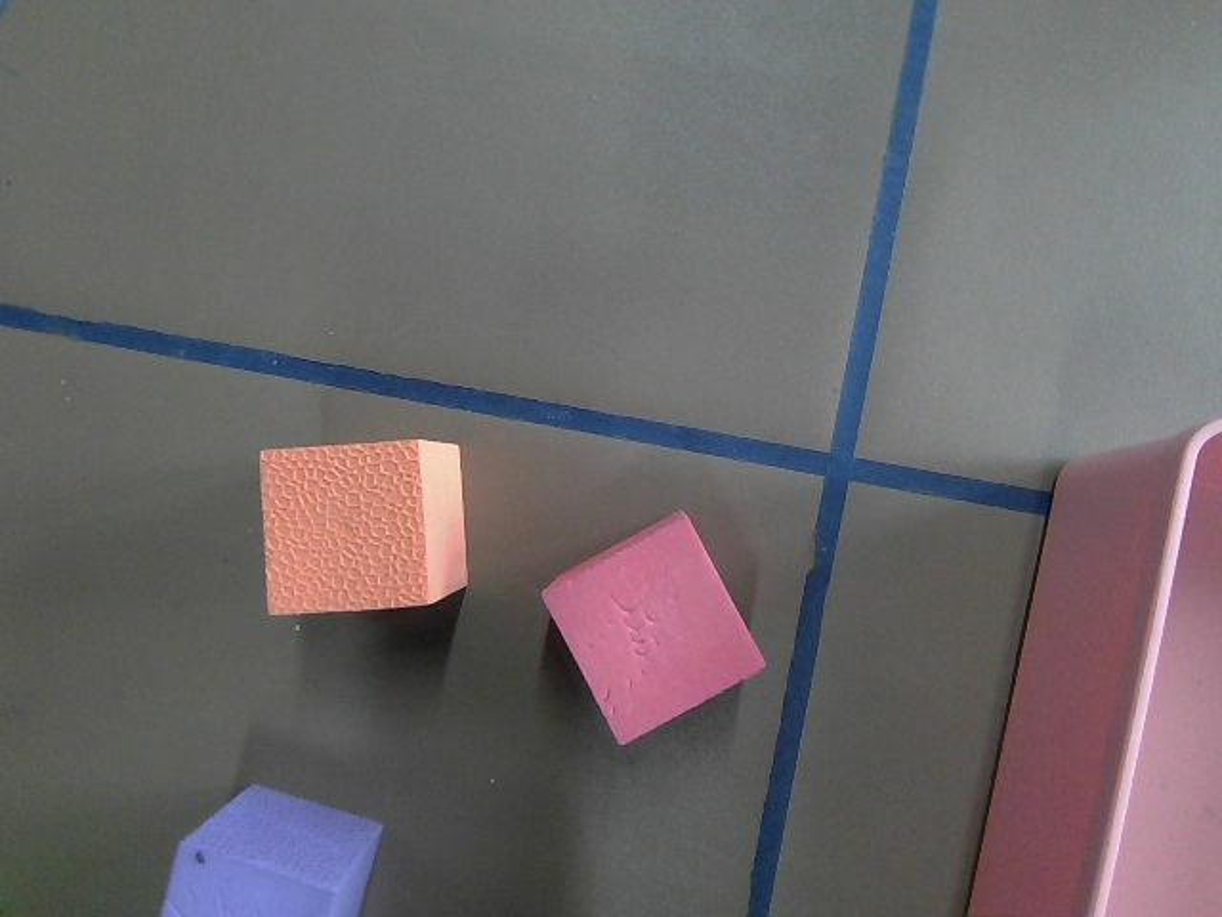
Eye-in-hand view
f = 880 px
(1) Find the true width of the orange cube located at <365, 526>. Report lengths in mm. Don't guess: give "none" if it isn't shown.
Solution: 78 mm
